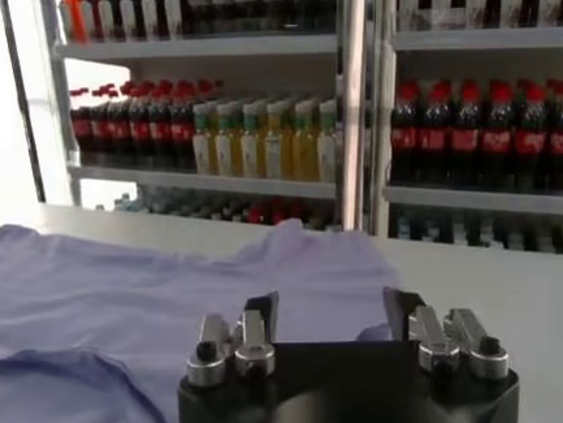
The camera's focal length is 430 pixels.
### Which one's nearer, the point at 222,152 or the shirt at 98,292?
shirt at 98,292

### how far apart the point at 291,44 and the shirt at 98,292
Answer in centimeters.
80.4

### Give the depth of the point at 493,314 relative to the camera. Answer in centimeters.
36.1

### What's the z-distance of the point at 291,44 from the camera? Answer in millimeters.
1045

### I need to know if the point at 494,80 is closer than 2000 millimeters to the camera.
yes

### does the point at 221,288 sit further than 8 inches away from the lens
yes

